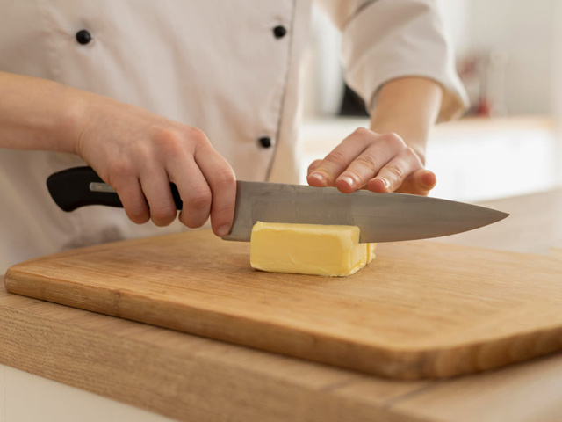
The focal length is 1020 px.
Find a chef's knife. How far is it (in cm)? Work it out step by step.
Location: (303, 206)
Opposite edges: (50, 188), (503, 216)
Apparent span = sqrt((503 - 50)**2 + (216 - 188)**2) = 454 px
Actual span ~ 33.0 cm
Depth = focal length * actual span / apparent span = 1020 * 33.0 / 454 = 74.1 cm
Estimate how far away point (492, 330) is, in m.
0.589
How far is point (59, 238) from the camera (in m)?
0.842
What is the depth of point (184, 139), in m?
0.729
